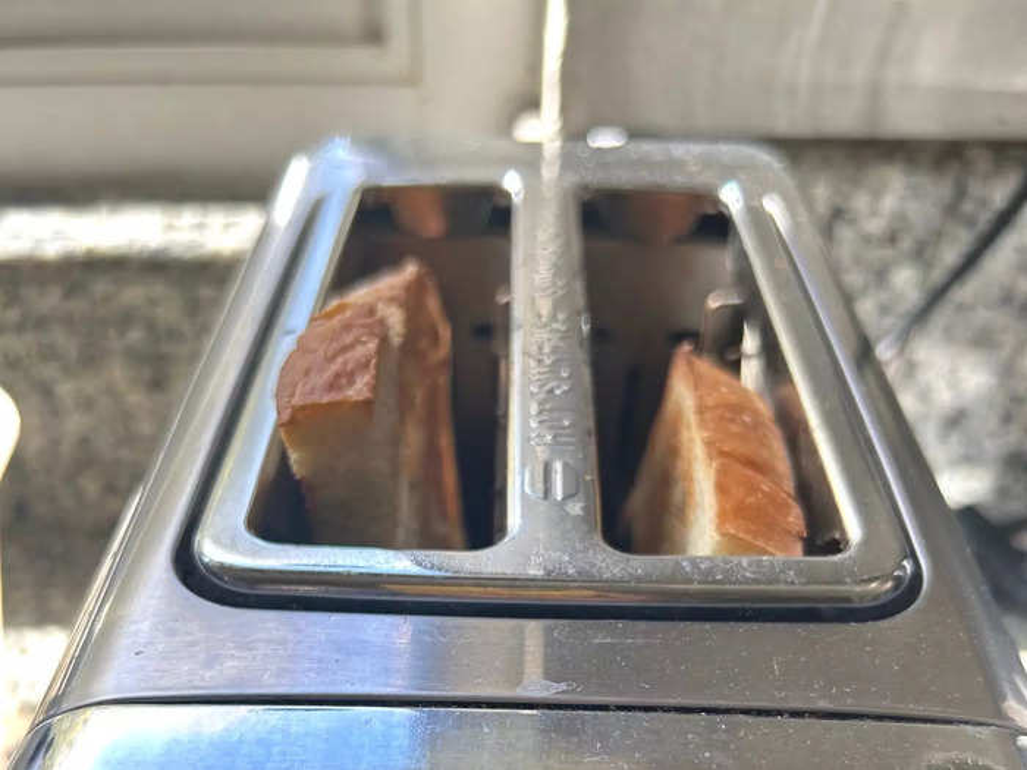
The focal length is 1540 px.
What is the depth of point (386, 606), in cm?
24.0
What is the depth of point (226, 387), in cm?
27.4
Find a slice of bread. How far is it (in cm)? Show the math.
Pixel: (376, 415)
Endpoints: (373, 277), (379, 544)
Span in the image = √((379 − 373)² + (544 − 277)²) = 267 px
Actual span ≈ 4.8 cm
Depth = focal length × actual span ÷ span in the image = 1540 × 4.8 ÷ 267 = 27.7 cm
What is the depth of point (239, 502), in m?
0.25
